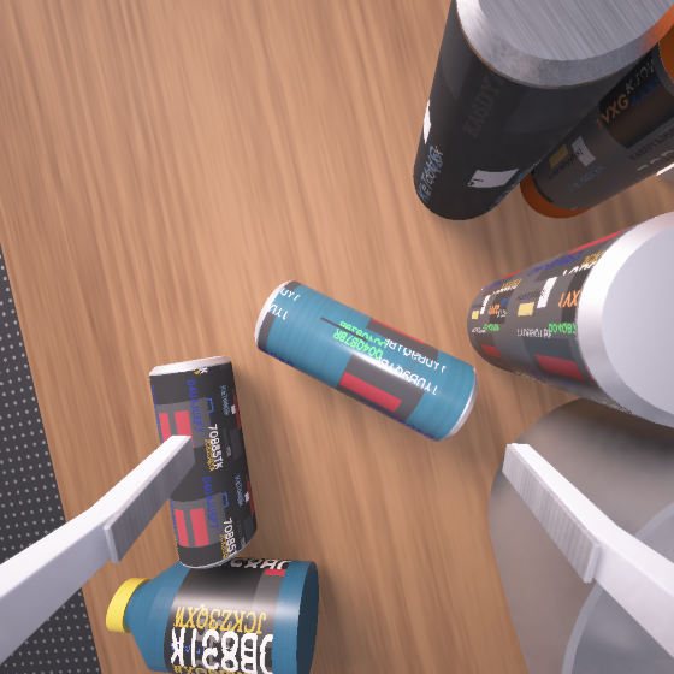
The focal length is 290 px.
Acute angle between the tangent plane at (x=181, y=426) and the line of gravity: 81°
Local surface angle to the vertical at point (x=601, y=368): 45°
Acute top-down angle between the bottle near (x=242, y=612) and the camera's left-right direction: 4°
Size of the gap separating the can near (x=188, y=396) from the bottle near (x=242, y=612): 1.4 cm
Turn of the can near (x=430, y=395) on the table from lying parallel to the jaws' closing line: 25°
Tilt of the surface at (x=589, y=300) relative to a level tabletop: 45°
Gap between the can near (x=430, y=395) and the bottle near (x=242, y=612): 12.3 cm
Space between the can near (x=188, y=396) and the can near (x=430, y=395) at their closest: 2.8 cm
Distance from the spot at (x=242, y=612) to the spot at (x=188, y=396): 14.0 cm
